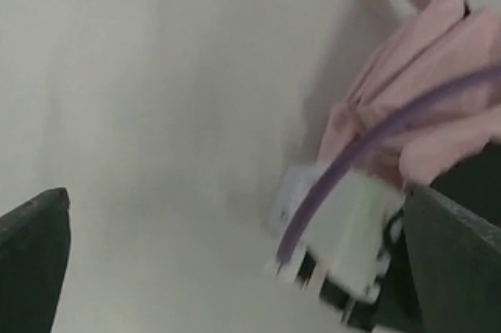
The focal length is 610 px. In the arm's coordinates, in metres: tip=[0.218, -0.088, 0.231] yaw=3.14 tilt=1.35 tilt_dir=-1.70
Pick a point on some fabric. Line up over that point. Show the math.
Fabric: pixel (442, 42)
Where the gripper would land: (28, 310)
Error right in the picture: about 0.262 m
Error up in the picture: about 0.205 m
Picture right, in the arm's axes = (cos(yaw), sin(yaw)) = (cos(3.14), sin(3.14)) = (-1.000, 0.002)
Picture up, in the arm's axes = (-sin(yaw), cos(yaw)) = (-0.002, -1.000)
Move = error right * picture right + error up * picture up = 0.262 * (-1.000, 0.002) + 0.205 * (-0.002, -1.000) = (-0.262, -0.204) m
Target = tip + move = (0.218, -0.088) + (-0.262, -0.204) = (-0.044, -0.292) m
Length of the move = sqrt((-0.262)^2 + (-0.204)^2) = 0.332 m
Lined up already (within 0.02 m)? 0.332 >= 0.02, so no
